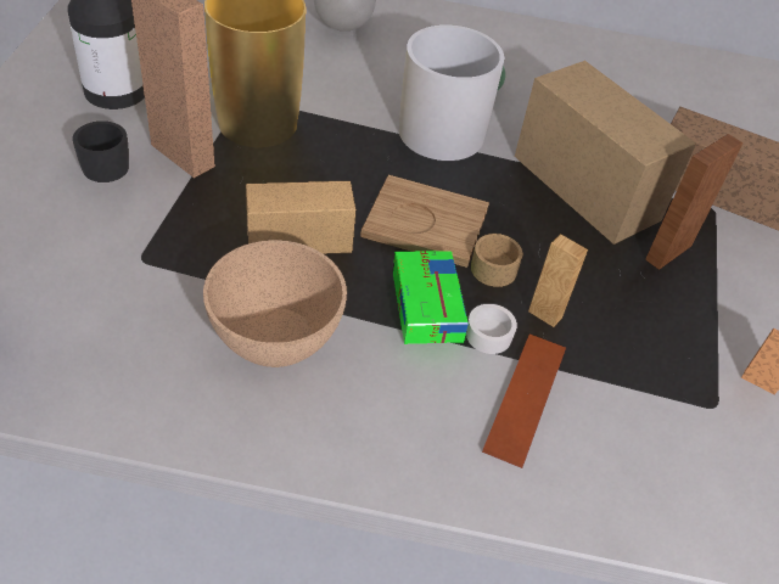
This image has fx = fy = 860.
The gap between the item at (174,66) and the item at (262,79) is 0.03 m.
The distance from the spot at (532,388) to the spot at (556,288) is 0.08 m.
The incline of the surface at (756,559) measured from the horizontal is 0°.
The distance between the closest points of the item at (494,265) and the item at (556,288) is 0.03 m.
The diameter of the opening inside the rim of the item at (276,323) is 0.09 m.
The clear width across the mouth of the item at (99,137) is 0.04 m.
